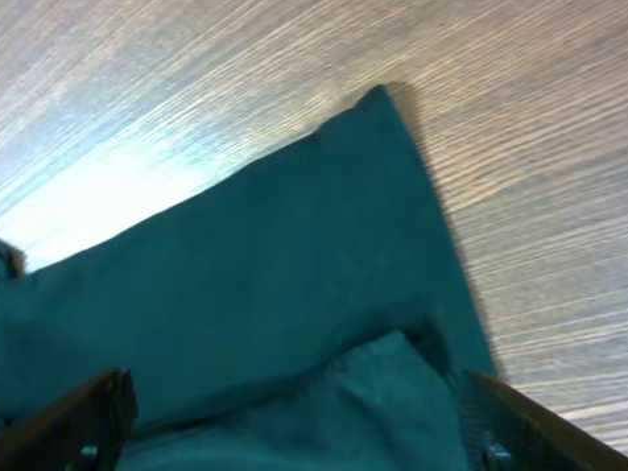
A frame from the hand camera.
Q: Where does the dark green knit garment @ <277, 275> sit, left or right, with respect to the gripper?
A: With respect to the fingers, the dark green knit garment is located on the left.
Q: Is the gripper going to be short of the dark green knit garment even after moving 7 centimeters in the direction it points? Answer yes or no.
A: yes
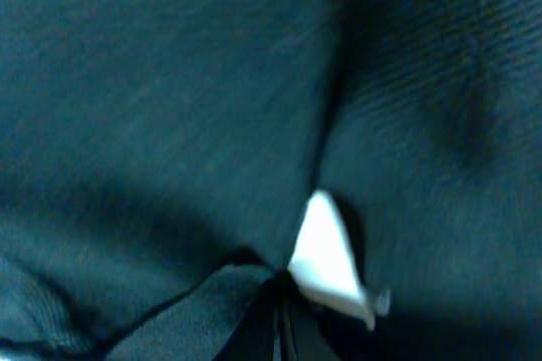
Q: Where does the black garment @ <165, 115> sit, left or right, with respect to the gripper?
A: With respect to the fingers, the black garment is located on the left.
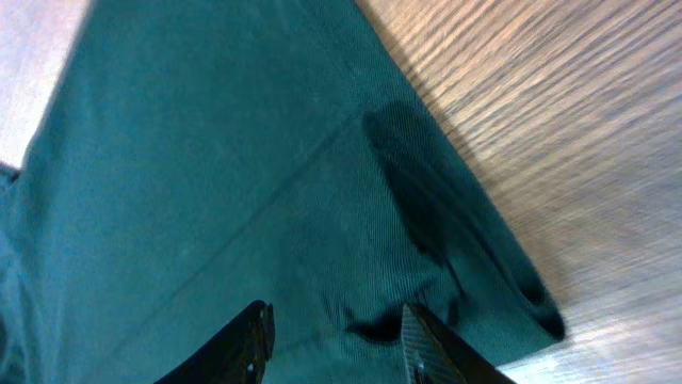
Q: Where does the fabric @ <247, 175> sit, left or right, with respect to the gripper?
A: With respect to the fingers, the fabric @ <247, 175> is located on the left.
